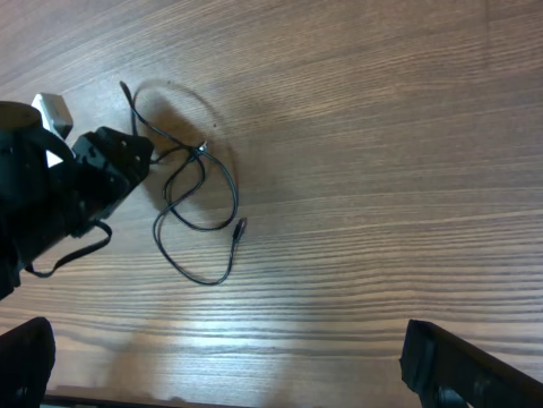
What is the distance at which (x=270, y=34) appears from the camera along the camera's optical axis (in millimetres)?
375

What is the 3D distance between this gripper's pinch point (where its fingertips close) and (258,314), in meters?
0.359

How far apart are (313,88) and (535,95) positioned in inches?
7.33

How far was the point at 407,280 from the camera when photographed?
0.386 m

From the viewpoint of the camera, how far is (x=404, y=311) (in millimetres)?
393

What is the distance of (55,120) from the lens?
0.334 m

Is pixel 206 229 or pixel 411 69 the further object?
pixel 206 229

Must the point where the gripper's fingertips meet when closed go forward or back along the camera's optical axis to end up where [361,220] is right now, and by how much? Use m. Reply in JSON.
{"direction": "forward", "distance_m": 0.292}

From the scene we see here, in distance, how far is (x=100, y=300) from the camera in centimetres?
50.5

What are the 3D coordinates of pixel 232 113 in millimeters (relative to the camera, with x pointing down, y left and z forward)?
(-99, 44, 401)

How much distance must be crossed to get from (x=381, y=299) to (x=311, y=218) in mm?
112

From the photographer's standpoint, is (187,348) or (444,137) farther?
(187,348)

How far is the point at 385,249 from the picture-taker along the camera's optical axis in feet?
1.267

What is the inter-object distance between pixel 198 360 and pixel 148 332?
80 millimetres

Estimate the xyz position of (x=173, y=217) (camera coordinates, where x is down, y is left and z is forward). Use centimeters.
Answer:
(1.6, 12.2, 44.5)

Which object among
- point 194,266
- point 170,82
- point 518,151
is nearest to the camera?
point 518,151

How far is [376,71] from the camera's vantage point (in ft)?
1.169

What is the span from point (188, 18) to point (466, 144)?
0.309m

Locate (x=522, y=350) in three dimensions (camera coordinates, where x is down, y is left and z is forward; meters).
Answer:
(0.139, -0.236, 0.371)

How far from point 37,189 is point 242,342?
302mm

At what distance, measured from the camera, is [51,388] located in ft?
1.878

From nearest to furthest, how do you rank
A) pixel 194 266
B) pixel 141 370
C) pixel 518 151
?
pixel 518 151 → pixel 194 266 → pixel 141 370

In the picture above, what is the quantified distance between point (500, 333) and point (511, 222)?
0.110 m

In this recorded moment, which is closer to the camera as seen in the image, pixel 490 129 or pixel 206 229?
pixel 490 129

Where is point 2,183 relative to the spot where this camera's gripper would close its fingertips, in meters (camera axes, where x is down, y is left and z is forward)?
(-0.049, 0.171, 0.135)

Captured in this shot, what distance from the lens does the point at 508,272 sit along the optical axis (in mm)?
360

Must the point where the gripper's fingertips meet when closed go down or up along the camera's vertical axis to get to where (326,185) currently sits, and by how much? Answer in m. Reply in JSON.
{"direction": "up", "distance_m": 0.054}
